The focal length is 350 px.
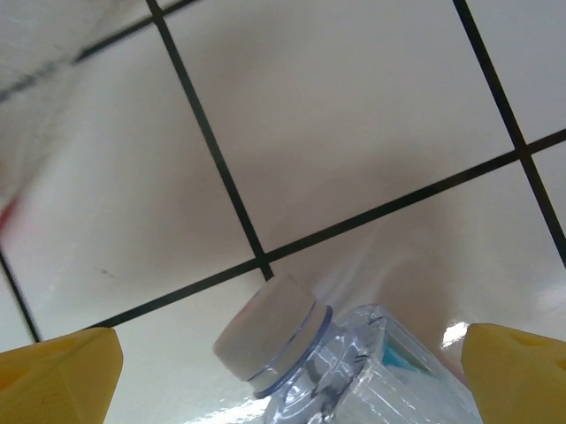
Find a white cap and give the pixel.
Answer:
(272, 334)

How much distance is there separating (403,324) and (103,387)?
0.321 feet

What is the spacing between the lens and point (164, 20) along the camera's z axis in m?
0.13

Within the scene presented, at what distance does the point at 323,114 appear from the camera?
0.13 metres

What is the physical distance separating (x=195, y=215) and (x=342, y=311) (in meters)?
0.07

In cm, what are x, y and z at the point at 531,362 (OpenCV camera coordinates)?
(4.9, 2.9, 6.8)

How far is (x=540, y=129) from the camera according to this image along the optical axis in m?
0.12

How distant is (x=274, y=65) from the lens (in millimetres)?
126

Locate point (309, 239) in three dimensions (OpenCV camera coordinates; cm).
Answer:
(1.0, 0.9, 12.8)

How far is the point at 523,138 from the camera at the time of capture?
12.0cm

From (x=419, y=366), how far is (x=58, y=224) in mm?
147

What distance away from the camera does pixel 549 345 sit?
7.5 centimetres

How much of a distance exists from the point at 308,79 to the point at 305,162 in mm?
30

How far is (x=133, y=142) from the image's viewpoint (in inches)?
5.23

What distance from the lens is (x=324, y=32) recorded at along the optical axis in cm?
12.4
